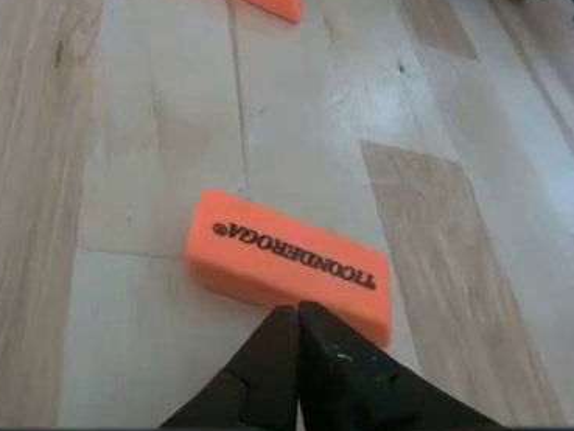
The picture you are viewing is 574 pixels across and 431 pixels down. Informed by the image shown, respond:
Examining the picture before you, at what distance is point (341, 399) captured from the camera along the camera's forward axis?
0.070 meters

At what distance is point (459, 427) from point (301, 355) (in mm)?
34

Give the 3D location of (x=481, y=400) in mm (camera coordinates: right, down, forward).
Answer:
(67, 64, 174)

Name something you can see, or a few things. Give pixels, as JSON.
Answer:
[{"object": "orange stick", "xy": [288, 259]}]

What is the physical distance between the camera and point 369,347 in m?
0.082

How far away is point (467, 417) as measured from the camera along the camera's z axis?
0.061 meters

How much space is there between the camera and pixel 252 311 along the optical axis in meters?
0.156

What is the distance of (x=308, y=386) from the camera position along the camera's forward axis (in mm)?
89

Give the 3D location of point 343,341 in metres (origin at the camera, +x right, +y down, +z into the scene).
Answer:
(0.009, 0.021, 0.085)

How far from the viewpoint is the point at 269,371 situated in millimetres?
72

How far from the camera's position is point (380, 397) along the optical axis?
0.065 meters

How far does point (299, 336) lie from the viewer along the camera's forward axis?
8.9 cm
